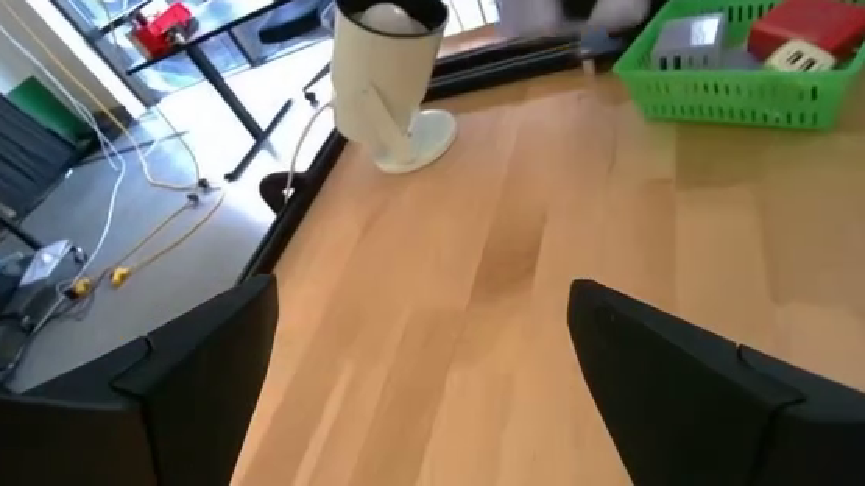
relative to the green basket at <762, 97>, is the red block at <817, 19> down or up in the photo Up.
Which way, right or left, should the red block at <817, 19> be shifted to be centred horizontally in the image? Left.
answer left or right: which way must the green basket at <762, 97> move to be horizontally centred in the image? Left.
